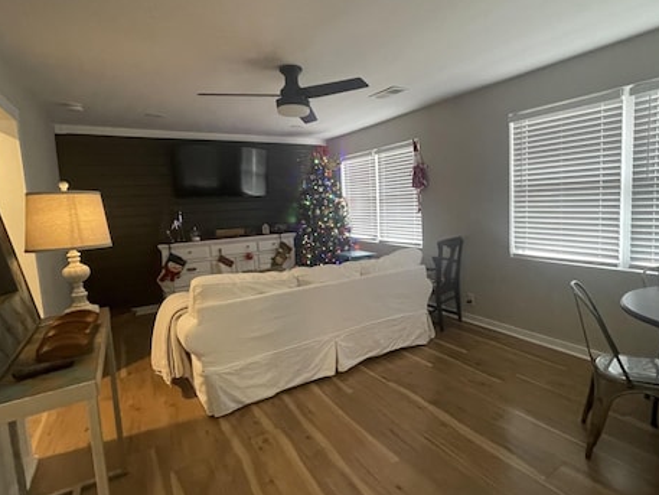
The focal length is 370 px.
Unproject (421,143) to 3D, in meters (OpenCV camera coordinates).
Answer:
(1.19, -1.31, 4.46)

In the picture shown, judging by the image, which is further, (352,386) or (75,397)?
(352,386)

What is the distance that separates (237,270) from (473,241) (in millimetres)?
3554

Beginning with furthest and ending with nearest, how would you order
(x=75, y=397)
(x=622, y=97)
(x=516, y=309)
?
(x=516, y=309)
(x=622, y=97)
(x=75, y=397)

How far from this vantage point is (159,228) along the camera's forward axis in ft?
18.8

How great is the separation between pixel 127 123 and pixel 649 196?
228 inches

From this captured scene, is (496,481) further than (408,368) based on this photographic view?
No

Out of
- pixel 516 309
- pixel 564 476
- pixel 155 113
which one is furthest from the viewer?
pixel 155 113

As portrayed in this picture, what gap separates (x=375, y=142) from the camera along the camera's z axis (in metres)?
5.33

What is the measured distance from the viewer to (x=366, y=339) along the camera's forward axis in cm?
319

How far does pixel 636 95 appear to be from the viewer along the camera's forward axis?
243cm

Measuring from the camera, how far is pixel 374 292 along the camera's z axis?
10.4ft

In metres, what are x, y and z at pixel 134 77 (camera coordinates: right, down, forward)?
(-1.62, -1.46, 3.32)

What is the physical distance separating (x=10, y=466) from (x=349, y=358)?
6.53 ft

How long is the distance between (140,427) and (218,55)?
262 centimetres

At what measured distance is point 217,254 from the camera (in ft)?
18.9

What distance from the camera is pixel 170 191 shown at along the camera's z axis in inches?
227

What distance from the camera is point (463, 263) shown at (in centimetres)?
404

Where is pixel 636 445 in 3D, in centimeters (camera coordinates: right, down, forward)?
(171, 110, 187)

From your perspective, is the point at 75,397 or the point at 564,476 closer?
the point at 75,397

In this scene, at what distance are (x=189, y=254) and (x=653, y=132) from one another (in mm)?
5480

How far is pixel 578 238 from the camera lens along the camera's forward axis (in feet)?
9.56

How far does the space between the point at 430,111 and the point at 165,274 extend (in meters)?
4.08
